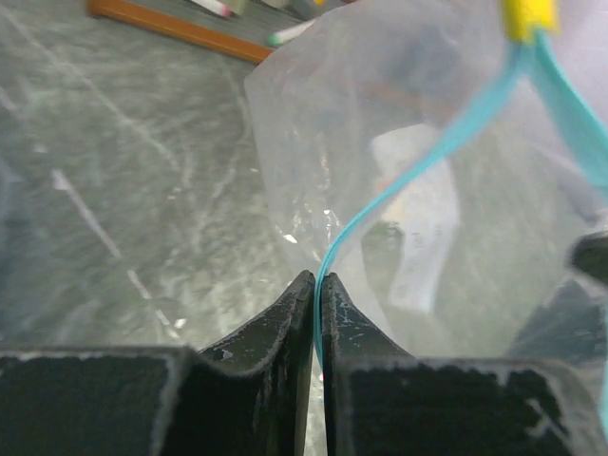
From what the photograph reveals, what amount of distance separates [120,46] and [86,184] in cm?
16.8

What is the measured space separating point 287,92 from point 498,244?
345 mm

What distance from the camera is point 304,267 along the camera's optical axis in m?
0.428

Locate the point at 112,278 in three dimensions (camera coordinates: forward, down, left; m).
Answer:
(0.362, 0.044, 0.163)

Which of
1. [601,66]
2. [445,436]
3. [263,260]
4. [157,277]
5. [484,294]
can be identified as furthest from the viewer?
[601,66]

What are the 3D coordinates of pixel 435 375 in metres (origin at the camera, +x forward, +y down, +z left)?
(0.033, 0.012, -0.011)

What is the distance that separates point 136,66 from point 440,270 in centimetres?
41.2

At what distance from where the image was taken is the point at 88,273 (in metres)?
0.357

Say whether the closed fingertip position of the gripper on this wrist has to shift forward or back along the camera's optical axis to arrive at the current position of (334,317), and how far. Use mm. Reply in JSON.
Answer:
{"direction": "back", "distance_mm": 51}

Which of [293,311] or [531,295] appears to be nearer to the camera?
[293,311]

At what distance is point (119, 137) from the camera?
413 mm

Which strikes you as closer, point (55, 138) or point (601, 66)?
point (55, 138)

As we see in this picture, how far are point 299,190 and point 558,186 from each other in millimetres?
460

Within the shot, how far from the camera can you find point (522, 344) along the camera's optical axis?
48.8 cm

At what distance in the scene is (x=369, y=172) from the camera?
50.0cm

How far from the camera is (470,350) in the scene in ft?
1.512

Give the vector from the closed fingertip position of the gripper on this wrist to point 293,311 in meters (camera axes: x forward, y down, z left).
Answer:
(-0.047, 0.002, 0.008)

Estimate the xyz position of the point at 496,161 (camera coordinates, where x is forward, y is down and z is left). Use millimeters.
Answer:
(606, -103, -295)

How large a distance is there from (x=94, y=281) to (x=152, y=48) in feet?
0.872

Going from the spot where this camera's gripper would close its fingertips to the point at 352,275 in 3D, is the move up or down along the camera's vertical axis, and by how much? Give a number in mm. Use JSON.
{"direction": "down", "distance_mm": 33}

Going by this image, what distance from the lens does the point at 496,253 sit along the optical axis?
53.4cm

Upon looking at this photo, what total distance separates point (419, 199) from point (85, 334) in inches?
15.33

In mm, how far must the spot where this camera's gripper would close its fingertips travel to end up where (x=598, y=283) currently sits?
110

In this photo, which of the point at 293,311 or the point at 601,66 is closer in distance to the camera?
the point at 293,311

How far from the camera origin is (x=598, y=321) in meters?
0.454

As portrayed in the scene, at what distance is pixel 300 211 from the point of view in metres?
0.453

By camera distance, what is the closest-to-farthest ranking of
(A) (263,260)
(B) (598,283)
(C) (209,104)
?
(B) (598,283) < (A) (263,260) < (C) (209,104)
